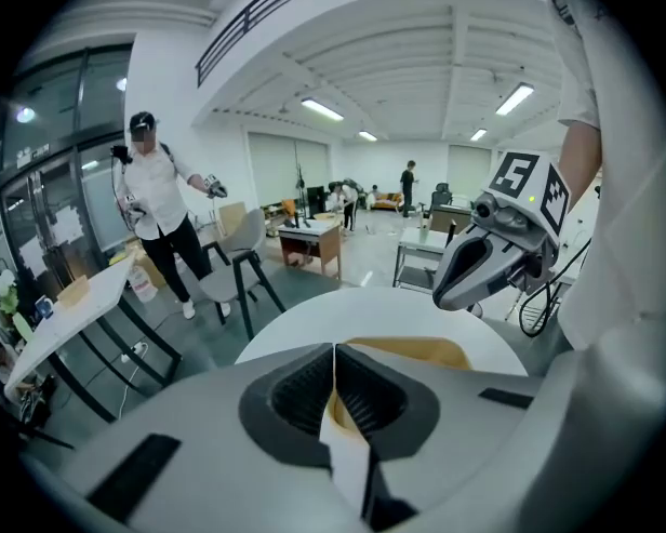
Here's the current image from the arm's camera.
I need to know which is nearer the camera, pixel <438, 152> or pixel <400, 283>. Pixel <400, 283>
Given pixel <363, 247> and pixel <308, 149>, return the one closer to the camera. Pixel <363, 247>
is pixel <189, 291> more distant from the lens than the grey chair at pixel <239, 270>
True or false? True
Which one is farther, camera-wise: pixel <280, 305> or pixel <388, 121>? Pixel <388, 121>
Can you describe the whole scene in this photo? A wide-angle view from a gripper shows a large, bright indoor room with white walls, desks, chairs and several people in the background. On the left, a person in a white top, dark trousers and a dark cap stands near a chair and a white table. In front of the gripper is a round white table, and another gripper-like device with black-and-white square markers is on the right.
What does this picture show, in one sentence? It shows a gripper's view over a white table in a spacious workroom, with a second marked gripper on the right and people standing among the furniture.
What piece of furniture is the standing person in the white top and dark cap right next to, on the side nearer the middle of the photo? A grey chair
